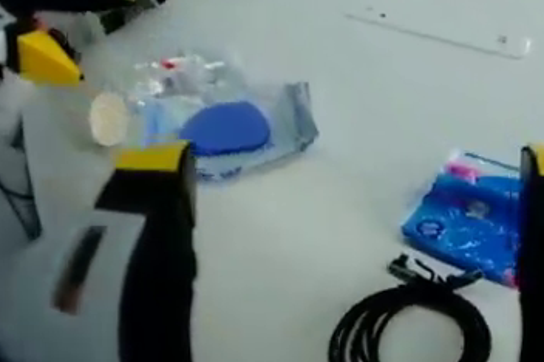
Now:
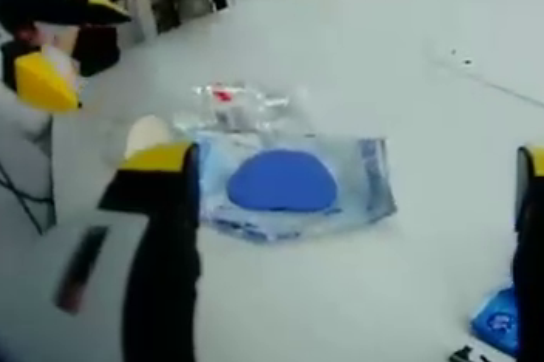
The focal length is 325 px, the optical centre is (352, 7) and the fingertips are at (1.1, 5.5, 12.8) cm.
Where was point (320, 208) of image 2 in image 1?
[257, 146]
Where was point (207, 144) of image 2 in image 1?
[159, 108]
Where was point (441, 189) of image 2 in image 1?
[362, 118]
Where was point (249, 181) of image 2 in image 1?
[195, 133]
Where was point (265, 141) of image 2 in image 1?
[207, 99]
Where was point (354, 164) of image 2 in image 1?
[283, 105]
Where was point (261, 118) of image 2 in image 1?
[203, 80]
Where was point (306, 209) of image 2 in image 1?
[245, 148]
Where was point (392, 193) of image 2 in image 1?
[314, 122]
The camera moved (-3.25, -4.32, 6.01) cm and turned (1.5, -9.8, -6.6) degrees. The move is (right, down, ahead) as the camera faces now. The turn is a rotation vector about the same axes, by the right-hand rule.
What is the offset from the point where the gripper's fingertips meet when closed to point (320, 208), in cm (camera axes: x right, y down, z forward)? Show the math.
In image 1: (257, 146)
Lens distortion: too large to triangulate
Depth by eye ≈ 25.6 cm
Right of the camera ≈ -2.9 cm
Down from the camera ≈ 18.4 cm
Offset = (right, down, depth) - fingertips = (-2.9, 18.4, 25.6) - (1.1, 5.5, 12.8) = (-4.0, 12.9, 12.8) cm
Between the fingers? no
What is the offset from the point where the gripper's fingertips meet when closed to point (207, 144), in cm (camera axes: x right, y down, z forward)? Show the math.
In image 1: (159, 108)
Lens distortion: too large to triangulate
Depth by eye ≈ 31.2 cm
Right of the camera ≈ -16.0 cm
Down from the camera ≈ 15.2 cm
Offset = (right, down, depth) - fingertips = (-16.0, 15.2, 31.2) - (1.1, 5.5, 12.8) = (-17.1, 9.7, 18.4) cm
Between the fingers? no
